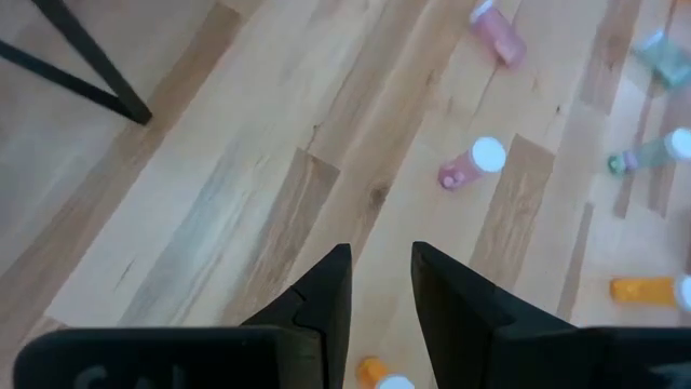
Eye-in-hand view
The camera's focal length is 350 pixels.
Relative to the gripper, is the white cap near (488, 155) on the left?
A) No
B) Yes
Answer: A
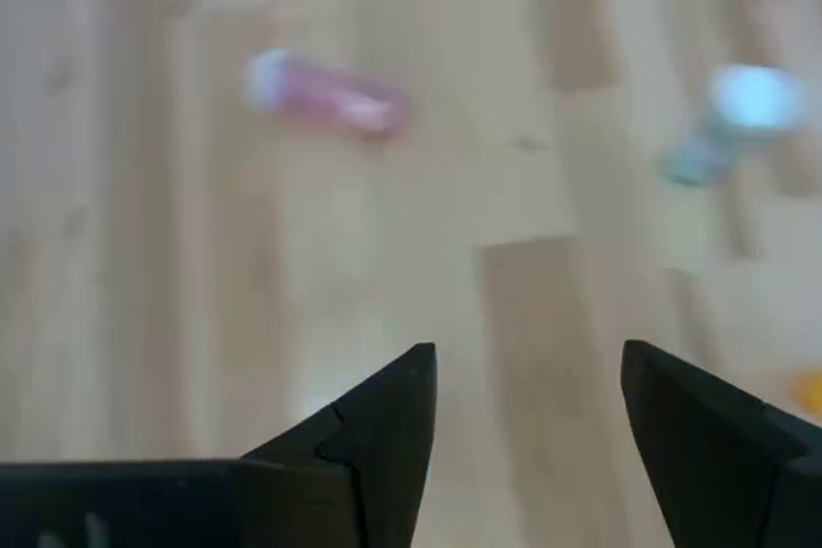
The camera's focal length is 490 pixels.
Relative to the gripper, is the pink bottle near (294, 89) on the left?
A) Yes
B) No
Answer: A
